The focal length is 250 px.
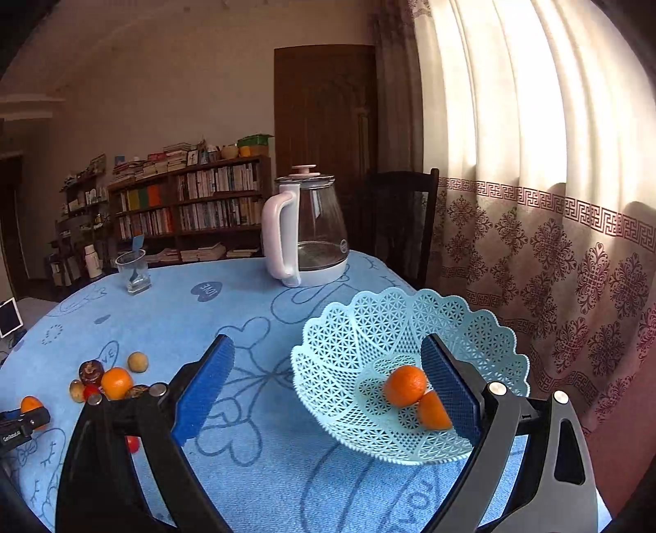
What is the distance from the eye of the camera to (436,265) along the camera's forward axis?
115.0 cm

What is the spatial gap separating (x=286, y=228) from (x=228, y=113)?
188.1 cm

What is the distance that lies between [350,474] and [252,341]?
0.198m

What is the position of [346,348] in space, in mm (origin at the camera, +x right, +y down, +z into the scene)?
(22, 86, 261)

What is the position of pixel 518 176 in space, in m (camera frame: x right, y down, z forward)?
(0.621, -0.297, 0.595)

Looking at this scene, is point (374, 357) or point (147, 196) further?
point (147, 196)

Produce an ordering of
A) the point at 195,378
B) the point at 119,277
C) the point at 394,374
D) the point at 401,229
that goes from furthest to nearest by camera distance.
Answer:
1. the point at 401,229
2. the point at 119,277
3. the point at 394,374
4. the point at 195,378

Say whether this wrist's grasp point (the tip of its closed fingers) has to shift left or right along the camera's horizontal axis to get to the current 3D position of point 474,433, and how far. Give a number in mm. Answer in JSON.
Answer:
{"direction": "right", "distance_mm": 44}

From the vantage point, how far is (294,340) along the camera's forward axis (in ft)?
0.979

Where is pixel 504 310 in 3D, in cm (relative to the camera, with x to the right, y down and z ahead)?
(55.4, 13.0, 62.9)

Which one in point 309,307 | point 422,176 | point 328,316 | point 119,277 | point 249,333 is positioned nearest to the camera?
point 328,316

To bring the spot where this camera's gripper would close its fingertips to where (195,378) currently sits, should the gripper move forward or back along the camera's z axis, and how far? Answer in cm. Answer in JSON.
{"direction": "back", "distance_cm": 5.3}

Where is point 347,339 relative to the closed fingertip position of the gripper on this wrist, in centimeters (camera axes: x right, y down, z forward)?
(2.3, 4.1, 13.8)

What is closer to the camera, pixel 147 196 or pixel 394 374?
pixel 394 374

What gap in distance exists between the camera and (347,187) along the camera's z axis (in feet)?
6.439

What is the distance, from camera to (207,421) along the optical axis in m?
0.182

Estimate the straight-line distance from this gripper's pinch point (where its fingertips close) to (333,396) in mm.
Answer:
107

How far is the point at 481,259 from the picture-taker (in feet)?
2.517

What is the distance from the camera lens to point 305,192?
1.353 feet

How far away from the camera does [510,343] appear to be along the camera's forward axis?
0.188 m

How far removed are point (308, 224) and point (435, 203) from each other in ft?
2.830

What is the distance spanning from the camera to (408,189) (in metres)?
1.136

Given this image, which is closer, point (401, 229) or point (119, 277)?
point (119, 277)

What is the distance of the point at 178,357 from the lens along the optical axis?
258mm

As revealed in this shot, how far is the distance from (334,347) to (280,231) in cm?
21.6

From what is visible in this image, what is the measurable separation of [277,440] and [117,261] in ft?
1.551

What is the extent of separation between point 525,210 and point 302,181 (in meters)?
0.594
